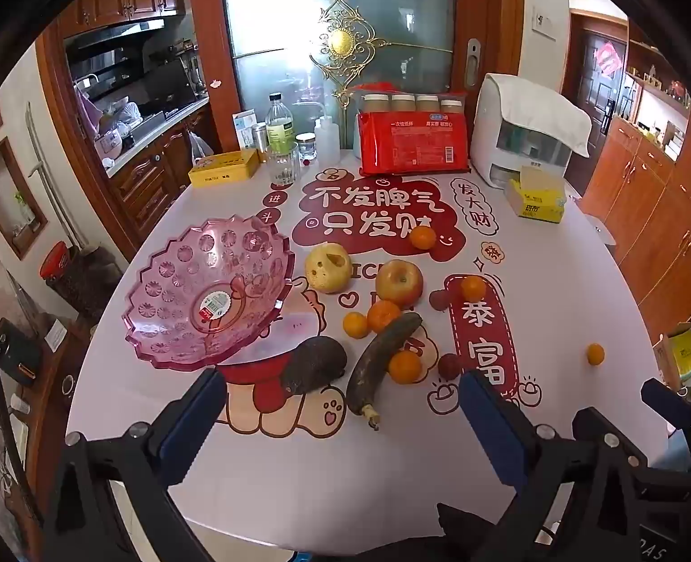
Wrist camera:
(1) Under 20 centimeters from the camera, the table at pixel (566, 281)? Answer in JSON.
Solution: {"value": false}
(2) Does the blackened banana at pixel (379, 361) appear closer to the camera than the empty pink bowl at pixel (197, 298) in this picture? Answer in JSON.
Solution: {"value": true}
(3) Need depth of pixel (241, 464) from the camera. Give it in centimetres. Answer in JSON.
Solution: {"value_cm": 25.4}
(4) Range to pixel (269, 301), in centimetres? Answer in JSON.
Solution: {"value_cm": 36.2}
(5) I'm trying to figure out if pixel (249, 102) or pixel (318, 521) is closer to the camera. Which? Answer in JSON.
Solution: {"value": "pixel (318, 521)"}
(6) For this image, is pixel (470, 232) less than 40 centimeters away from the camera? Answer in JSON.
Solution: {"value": false}
